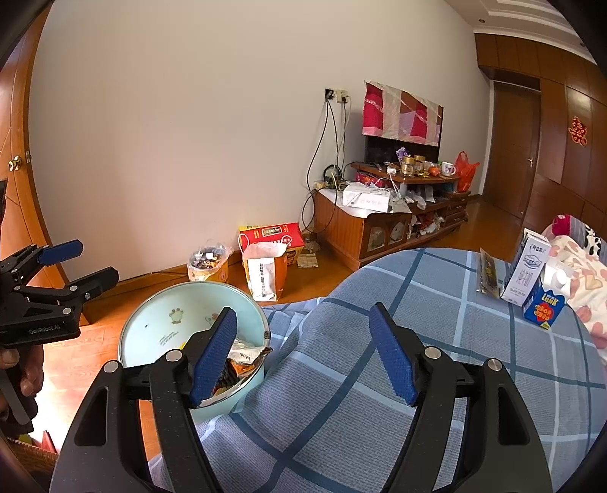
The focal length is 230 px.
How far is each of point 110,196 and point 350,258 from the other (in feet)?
4.709

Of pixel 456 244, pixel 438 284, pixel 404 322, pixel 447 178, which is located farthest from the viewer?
pixel 456 244

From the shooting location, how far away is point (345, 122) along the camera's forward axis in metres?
1.396

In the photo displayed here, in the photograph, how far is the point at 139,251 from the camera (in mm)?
1143

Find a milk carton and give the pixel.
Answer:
(526, 266)

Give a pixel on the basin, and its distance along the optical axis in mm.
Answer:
[170,306], 350 mm

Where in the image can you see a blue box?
(544,305)

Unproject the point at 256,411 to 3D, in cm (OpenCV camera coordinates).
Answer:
(-4.5, 16.6, 19.4)

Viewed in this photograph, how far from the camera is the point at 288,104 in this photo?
3.900 ft

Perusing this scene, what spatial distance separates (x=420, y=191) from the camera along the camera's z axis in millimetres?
1441

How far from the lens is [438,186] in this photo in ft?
5.284

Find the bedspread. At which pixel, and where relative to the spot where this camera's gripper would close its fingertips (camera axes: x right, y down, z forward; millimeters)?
[342,398], offset (39, 109, 63)

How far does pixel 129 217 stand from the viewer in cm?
103.7

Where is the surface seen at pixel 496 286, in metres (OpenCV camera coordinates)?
(0.366, 0.071, 0.320)

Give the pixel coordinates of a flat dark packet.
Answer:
(487, 271)

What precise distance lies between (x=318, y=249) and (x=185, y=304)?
4.173 ft

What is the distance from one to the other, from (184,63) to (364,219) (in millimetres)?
1286

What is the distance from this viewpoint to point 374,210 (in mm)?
1135

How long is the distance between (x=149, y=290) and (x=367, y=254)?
1327mm

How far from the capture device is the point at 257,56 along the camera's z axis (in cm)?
96.2

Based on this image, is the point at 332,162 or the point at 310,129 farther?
the point at 332,162
